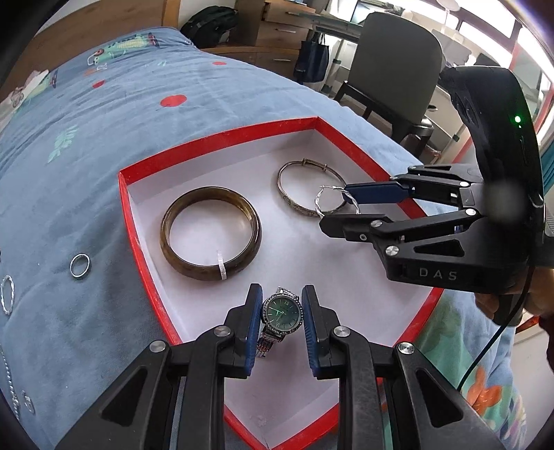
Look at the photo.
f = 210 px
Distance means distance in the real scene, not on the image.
how far is it pixel (x=403, y=210) to pixel (x=321, y=63)
Reply in plain English. -> They're about 158.7 cm apart.
Which is the more faraway one, pixel (x=439, y=347) or pixel (x=265, y=386)? Reply in plain English. -> The farther one is pixel (x=439, y=347).
How far is pixel (x=261, y=74) located from pixel (x=265, y=386)? Reply in plain English. -> It's about 55.4 cm.
What's the z-distance of pixel (x=260, y=241) from the camera? Reply in plain English. -> 15.0 cm or so.
